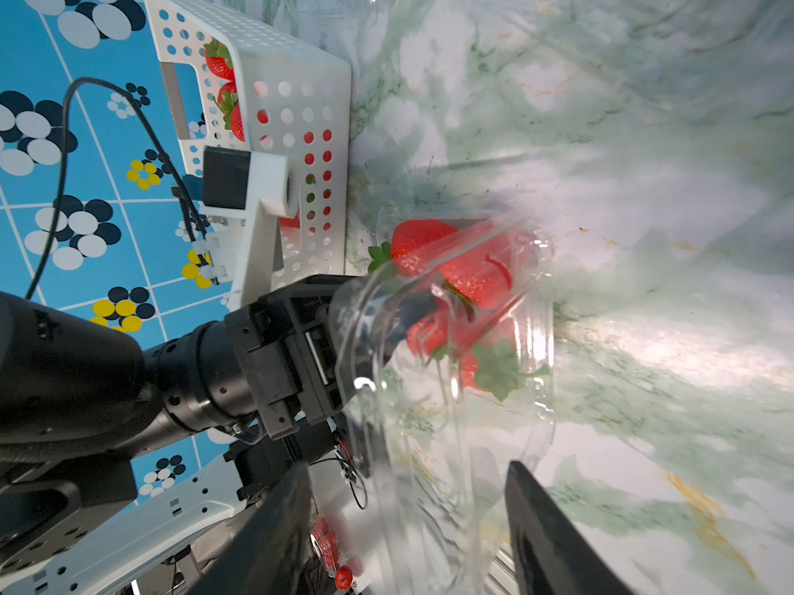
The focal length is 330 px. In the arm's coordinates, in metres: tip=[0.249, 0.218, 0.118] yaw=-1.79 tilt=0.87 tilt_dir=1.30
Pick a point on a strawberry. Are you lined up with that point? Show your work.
Strawberry: pixel (216, 69)
Going straight down, the gripper lands at: (572, 343)
Gap right in the image ≈ -0.409 m
Gap up in the image ≈ 0.144 m
Image right, in the arm's axes = (cos(yaw), sin(yaw)) = (cos(-1.79), sin(-1.79)) = (-0.217, -0.976)
Image up, in the arm's axes = (-sin(yaw), cos(yaw)) = (0.976, -0.217)
Move = gap right × image right + gap up × image up = -0.409 × (-0.217, -0.976) + 0.144 × (0.976, -0.217) = (0.229, 0.368) m
New position = tip + move = (0.249, 0.218) + (0.229, 0.368) = (0.478, 0.586) m
Distance to move = √(0.229² + 0.368²) = 0.433 m
Lined up (within 0.02 m)? 0.433 ≥ 0.02, so no
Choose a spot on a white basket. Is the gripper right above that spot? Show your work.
White basket: pixel (292, 81)
Going straight down, the gripper lands at: (572, 343)
Gap right in the image ≈ -0.179 m
Gap up in the image ≈ 0.113 m
Image right, in the arm's axes = (cos(yaw), sin(yaw)) = (cos(-1.79), sin(-1.79)) = (-0.217, -0.976)
Image up, in the arm's axes = (-sin(yaw), cos(yaw)) = (0.976, -0.217)
Move = gap right × image right + gap up × image up = -0.179 × (-0.217, -0.976) + 0.113 × (0.976, -0.217) = (0.149, 0.150) m
New position = tip + move = (0.249, 0.218) + (0.149, 0.150) = (0.398, 0.368) m
Distance to move = √(0.149² + 0.150²) = 0.211 m
Lined up (within 0.02 m)? 0.211 ≥ 0.02, so no
